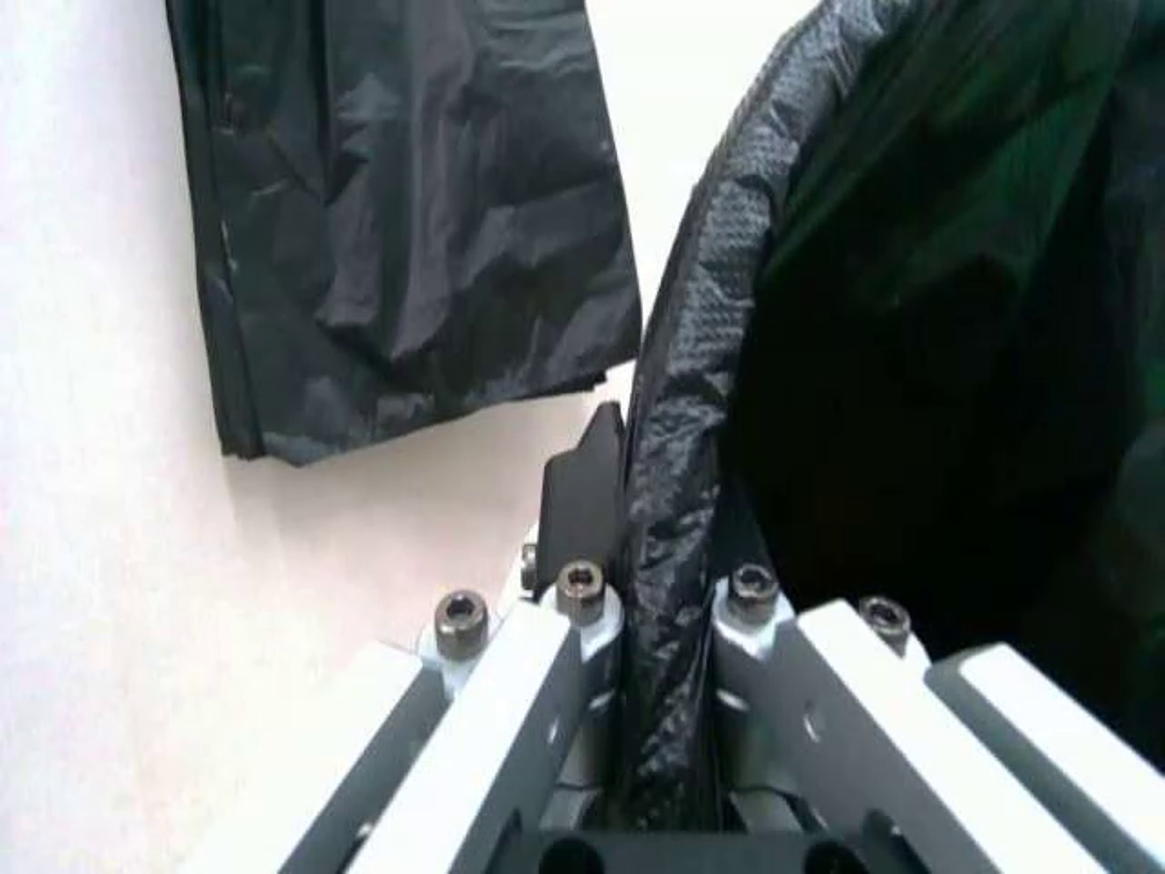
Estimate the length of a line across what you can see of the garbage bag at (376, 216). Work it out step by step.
True size ≈ 28.6 cm
Edges: (196, 236), (621, 189)
Size in pixels = √((621 − 196)² + (236 − 189)²) = 428 px
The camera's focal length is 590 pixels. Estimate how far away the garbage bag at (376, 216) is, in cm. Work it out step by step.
Depth = focal length × true size / size in pixels = 590 × 28.6 / 428 = 39.4 cm
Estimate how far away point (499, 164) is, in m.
0.430
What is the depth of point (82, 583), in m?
0.371
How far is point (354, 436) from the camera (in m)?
0.432
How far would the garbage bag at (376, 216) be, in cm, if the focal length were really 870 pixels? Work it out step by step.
Depth = focal length × true size / size in pixels = 870 × 28.6 / 428 = 58.1 cm
